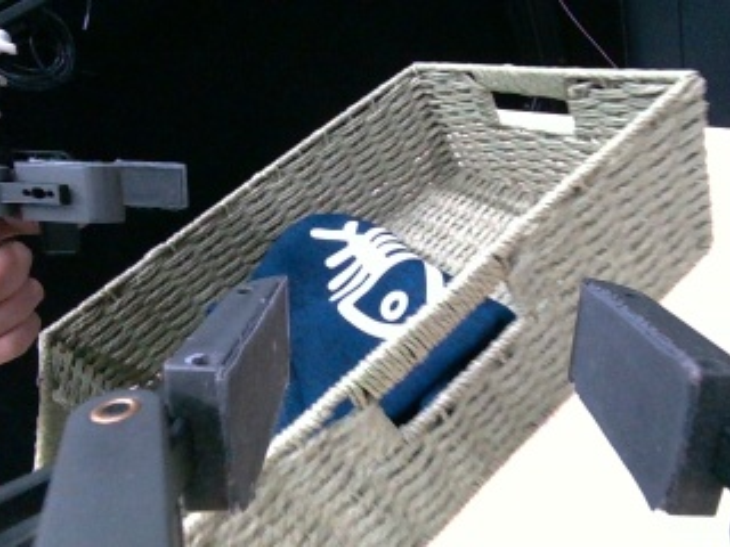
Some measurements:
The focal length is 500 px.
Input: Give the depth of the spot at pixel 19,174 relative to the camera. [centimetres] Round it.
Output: Close to 21 centimetres.
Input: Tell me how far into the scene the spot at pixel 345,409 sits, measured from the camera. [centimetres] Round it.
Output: About 20 centimetres from the camera.
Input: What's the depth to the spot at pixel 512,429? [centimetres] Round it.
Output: The depth is 26 centimetres.
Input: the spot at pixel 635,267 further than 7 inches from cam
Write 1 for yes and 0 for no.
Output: 1
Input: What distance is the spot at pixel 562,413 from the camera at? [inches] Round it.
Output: 11 inches or so.
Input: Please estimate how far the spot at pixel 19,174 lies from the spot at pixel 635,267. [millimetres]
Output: About 303 millimetres apart.
